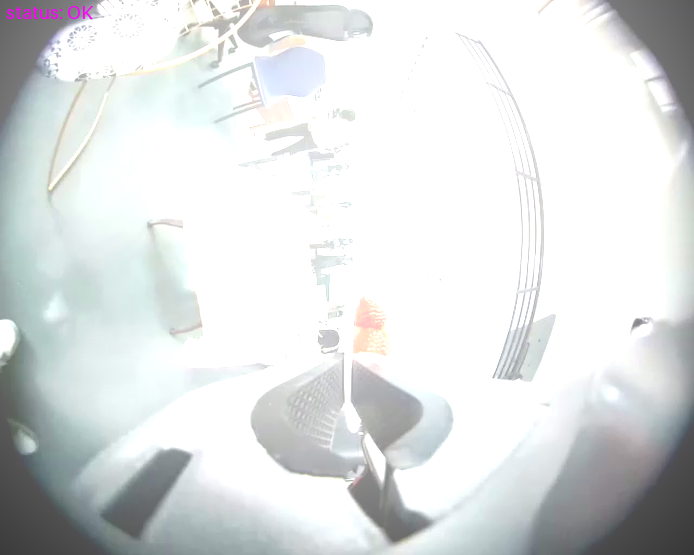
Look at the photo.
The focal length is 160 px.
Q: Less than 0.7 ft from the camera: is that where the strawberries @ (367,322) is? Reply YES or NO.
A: YES
